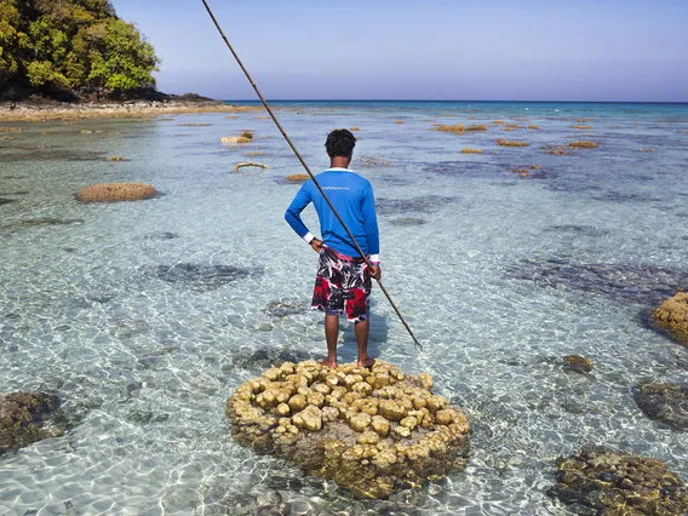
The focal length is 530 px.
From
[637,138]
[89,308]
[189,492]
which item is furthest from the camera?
[637,138]

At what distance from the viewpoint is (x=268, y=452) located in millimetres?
6274

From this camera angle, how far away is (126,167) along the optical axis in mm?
30547

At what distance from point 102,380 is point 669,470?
25.0 feet

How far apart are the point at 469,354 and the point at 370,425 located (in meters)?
3.29

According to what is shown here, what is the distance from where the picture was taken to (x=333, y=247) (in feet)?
22.8

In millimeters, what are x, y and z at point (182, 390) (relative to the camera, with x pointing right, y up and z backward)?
(-2376, -1948, -7772)

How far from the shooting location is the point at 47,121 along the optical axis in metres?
68.1

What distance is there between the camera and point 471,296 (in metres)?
11.8

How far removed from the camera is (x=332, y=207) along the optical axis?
651cm

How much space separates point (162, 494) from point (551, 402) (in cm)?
527

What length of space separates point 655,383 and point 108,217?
16.9m

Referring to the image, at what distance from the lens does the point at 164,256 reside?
14338mm

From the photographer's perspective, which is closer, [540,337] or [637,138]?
[540,337]

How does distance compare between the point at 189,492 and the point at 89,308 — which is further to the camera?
the point at 89,308

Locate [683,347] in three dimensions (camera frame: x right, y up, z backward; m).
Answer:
(5.96, -1.56, -9.40)

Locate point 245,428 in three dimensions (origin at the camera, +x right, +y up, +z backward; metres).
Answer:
(-1.25, -2.15, -6.70)

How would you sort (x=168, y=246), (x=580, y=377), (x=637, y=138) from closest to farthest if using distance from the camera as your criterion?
(x=580, y=377), (x=168, y=246), (x=637, y=138)

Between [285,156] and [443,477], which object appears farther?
[285,156]

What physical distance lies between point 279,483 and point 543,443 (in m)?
3.30

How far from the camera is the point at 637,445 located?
6605mm

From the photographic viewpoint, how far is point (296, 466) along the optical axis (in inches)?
237

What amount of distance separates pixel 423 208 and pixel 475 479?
15.7 m
